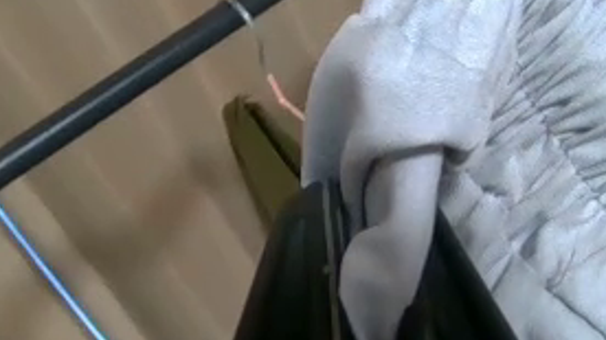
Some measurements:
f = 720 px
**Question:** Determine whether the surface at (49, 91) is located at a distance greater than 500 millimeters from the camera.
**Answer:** Yes.

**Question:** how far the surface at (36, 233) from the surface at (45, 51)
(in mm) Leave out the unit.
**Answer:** 172

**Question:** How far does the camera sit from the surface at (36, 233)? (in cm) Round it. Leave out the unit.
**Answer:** 68

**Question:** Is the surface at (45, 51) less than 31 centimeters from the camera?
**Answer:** No.

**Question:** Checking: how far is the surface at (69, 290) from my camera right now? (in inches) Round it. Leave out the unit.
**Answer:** 28

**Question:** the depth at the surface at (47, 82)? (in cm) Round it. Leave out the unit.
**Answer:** 65

